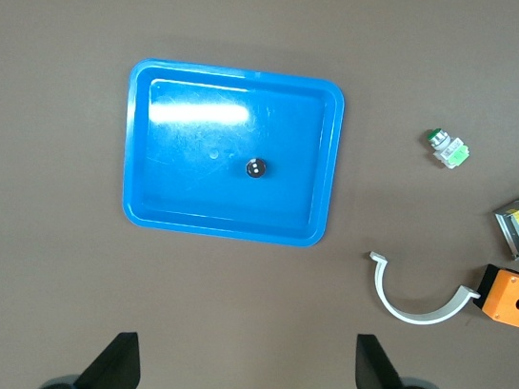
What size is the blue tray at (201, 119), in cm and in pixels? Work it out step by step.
Real span ≈ 33.3 cm
Opposite edges: (126, 139), (335, 166)
Span in pixels = √((335 − 126)² + (166 − 139)²) = 211 px
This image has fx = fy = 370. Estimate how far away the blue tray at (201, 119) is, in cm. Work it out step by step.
Distance from the camera = focal length × real span ÷ span in pixels = 370 × 33.3 ÷ 211 = 58.4 cm
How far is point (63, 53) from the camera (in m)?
0.58
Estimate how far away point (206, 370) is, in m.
0.69
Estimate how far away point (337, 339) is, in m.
0.67
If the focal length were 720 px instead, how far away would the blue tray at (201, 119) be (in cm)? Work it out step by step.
Distance from the camera = focal length × real span ÷ span in pixels = 720 × 33.3 ÷ 211 = 113.6 cm
